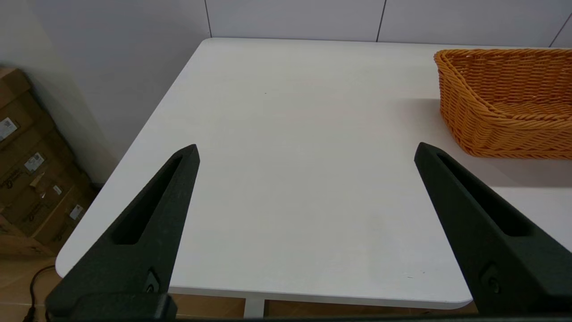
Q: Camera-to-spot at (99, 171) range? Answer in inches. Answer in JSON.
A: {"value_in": 43.0}
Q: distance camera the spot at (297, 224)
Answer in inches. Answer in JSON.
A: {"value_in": 12.6}
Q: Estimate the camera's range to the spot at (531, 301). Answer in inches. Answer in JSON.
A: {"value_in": 2.5}
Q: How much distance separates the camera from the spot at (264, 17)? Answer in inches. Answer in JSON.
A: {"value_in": 25.8}
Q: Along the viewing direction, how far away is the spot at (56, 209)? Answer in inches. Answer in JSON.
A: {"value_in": 38.5}
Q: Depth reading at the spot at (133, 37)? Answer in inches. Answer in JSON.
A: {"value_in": 27.7}
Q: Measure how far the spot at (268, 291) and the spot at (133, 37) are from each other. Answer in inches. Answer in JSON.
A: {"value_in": 28.1}
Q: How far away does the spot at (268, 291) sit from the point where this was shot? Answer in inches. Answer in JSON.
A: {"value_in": 10.6}
